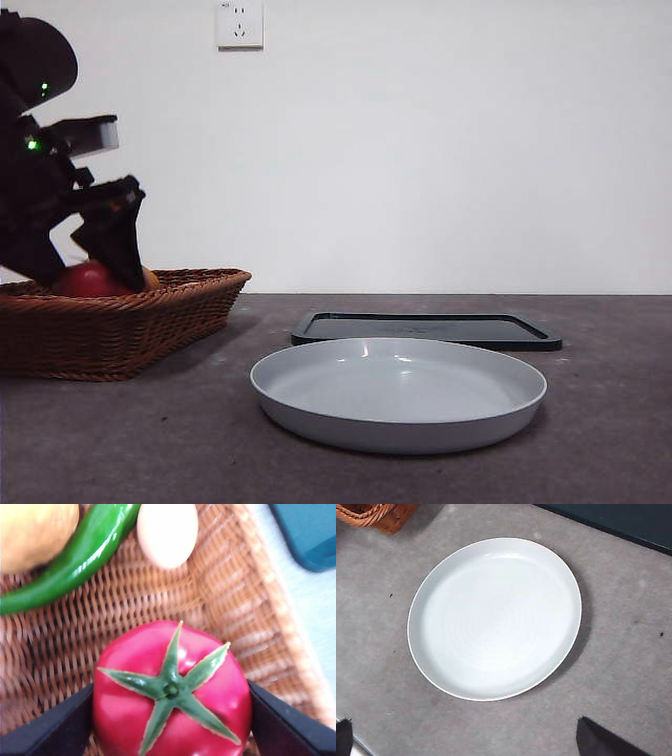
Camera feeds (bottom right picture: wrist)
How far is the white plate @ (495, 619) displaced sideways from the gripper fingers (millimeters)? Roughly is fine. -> 33 mm right.
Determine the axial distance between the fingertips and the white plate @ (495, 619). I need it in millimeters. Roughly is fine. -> Around 269 mm.
